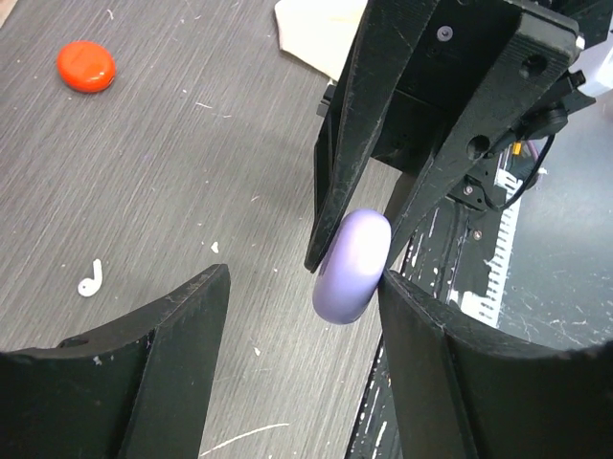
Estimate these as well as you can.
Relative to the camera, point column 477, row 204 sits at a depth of 0.449 m.
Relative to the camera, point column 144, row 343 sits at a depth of 0.074 m.
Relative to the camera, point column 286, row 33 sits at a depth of 0.431 m.
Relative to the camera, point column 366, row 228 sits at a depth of 0.147 m.
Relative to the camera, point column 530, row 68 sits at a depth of 0.127 m.
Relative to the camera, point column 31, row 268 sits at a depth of 0.318 m.
